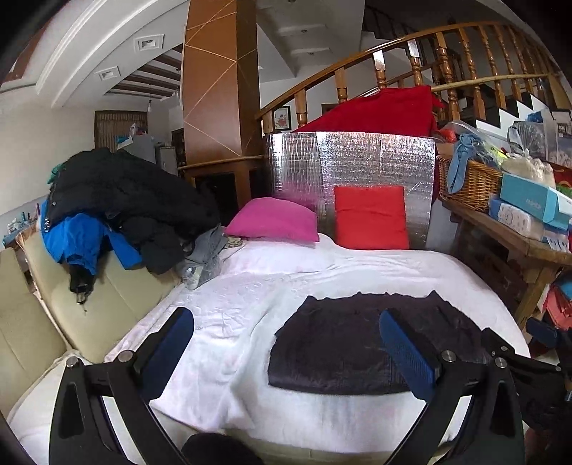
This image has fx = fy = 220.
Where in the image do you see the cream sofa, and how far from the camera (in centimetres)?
(128,297), 58.0 cm
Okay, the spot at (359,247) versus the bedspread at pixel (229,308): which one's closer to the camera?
bedspread at pixel (229,308)
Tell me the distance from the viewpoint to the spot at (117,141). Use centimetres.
307.2
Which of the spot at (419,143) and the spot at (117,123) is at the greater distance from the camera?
spot at (117,123)
